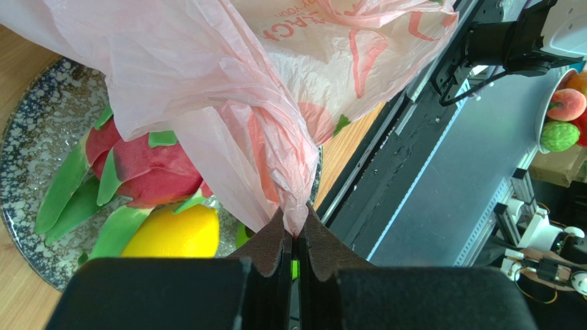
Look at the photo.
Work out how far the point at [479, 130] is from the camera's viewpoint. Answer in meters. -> ~0.595 m
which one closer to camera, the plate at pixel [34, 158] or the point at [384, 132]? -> the plate at pixel [34, 158]
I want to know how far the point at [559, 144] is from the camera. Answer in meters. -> ~0.710 m
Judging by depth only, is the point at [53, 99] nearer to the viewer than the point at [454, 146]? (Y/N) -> Y
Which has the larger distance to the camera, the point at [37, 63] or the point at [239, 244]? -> the point at [239, 244]
